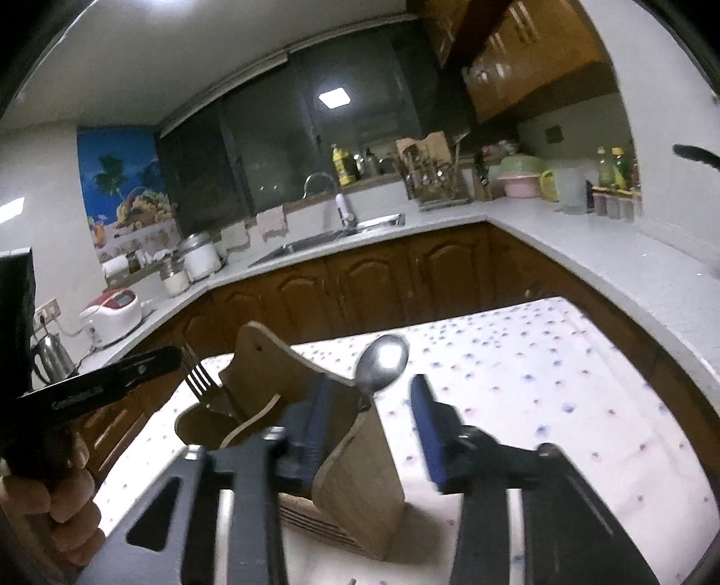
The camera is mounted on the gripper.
Can u tell how long the metal spoon located at (383, 360) is
Answer: 38 millimeters.
Determine whether the metal spoon located at (383, 360) or the fork located at (201, 382) is closer to the camera.
Answer: The metal spoon.
Measure the slatted wooden utensil holder located at (353, 510) to the fork located at (201, 382), straight line.
Answer: 150 millimeters.
